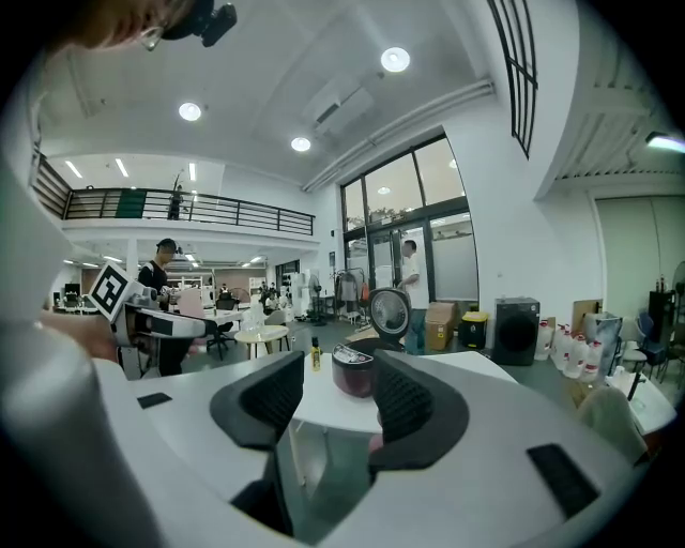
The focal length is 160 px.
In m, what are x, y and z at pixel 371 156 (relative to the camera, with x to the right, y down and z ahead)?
(0.849, -3.012, 3.719)

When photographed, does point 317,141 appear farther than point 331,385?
Yes

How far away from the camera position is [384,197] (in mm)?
3984

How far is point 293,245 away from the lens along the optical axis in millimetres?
4878

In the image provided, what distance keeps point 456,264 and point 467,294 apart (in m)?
0.623

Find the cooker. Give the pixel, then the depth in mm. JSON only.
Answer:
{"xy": [353, 367], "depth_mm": 547}

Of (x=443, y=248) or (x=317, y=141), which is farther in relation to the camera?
(x=317, y=141)

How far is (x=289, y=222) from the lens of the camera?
16.086 ft

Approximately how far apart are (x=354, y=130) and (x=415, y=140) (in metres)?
1.702

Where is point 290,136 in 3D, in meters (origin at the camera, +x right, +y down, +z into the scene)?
(-1.342, -3.674, 3.575)

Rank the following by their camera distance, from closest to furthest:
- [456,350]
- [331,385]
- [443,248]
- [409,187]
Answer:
[331,385] → [456,350] → [443,248] → [409,187]

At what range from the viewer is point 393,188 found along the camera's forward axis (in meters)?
3.788

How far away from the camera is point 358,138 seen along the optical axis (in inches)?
148.56

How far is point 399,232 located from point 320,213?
9.410 feet

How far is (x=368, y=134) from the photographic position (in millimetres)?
3514

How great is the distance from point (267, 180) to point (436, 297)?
5674 mm

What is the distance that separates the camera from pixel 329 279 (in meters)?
4.998

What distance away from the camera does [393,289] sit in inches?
30.72
